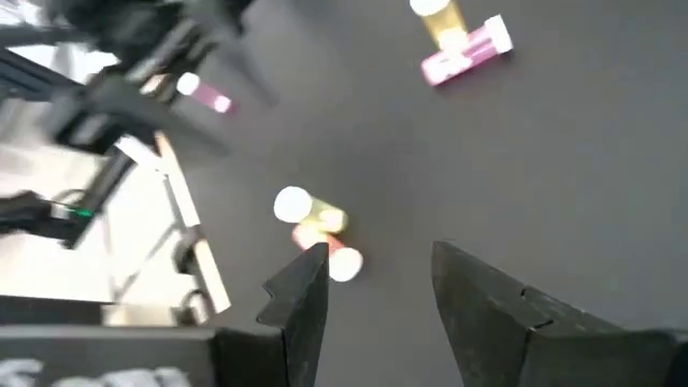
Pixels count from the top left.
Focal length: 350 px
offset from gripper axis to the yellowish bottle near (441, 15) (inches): right 2.3 and up 3.5
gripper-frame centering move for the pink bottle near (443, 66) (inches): right 2.7 and up 2.2
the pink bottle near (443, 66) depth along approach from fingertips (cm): 20.3
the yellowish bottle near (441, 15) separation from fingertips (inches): 8.4
